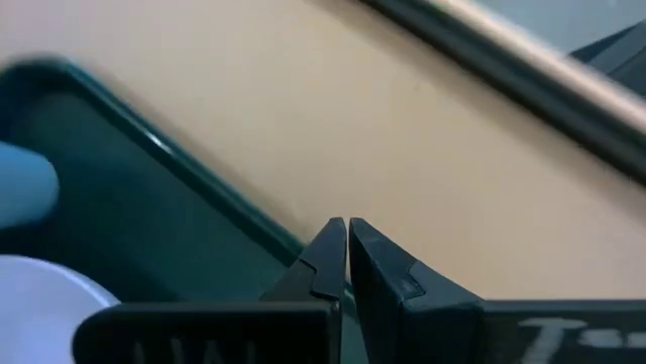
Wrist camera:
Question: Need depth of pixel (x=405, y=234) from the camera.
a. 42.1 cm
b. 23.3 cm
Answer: b. 23.3 cm

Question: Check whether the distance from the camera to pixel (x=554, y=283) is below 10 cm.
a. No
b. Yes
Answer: a. No

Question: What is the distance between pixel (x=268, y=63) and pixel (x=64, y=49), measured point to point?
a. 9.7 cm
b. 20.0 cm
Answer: b. 20.0 cm

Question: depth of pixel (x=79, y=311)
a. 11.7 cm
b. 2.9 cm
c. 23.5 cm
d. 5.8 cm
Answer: c. 23.5 cm

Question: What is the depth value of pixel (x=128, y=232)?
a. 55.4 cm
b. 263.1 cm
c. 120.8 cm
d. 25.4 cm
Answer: d. 25.4 cm

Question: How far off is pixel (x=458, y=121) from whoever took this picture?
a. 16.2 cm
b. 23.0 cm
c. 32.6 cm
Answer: b. 23.0 cm

